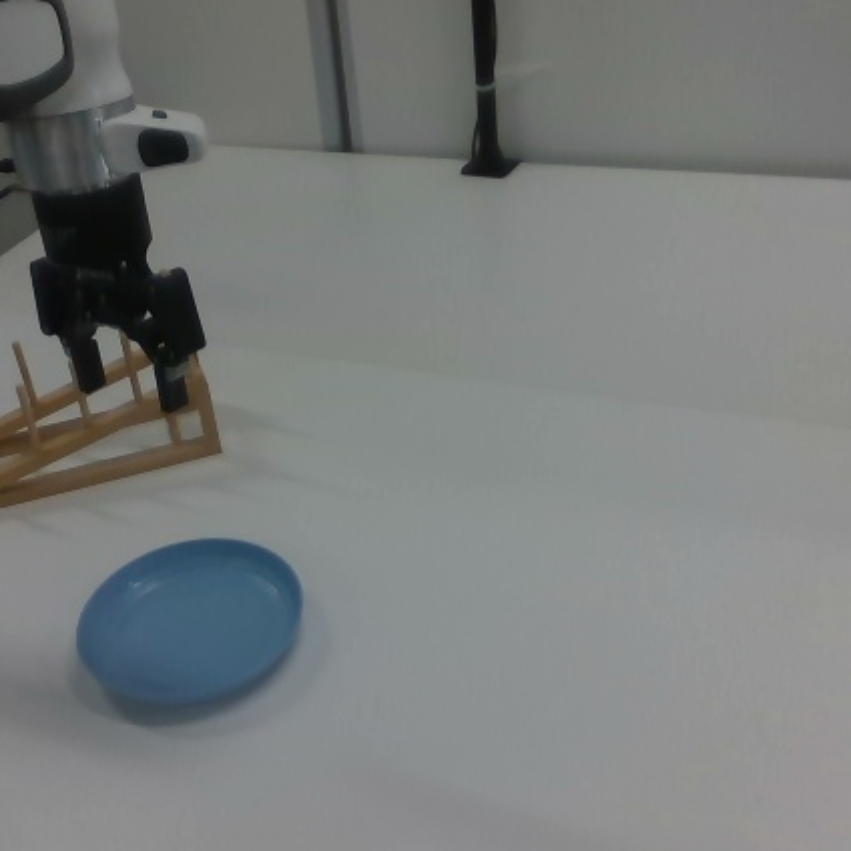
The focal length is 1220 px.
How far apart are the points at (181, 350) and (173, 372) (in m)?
0.03
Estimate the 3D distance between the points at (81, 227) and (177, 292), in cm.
7.6
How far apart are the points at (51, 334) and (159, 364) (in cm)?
11.8
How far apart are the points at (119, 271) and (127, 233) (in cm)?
2.7
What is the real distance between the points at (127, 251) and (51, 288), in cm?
9.6
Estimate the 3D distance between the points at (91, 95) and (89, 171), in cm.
4.8
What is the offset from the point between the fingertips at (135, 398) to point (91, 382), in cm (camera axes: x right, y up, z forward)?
-3.7, 1.3, 2.2
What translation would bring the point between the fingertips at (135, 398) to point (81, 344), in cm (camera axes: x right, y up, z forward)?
-4.2, 4.1, 1.0
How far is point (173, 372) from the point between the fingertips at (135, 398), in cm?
6.5
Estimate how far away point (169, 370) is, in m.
0.85
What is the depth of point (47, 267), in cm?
89.1
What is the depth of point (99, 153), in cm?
78.7
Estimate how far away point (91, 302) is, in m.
0.87
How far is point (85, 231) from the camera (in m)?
0.81
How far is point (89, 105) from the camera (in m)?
0.78
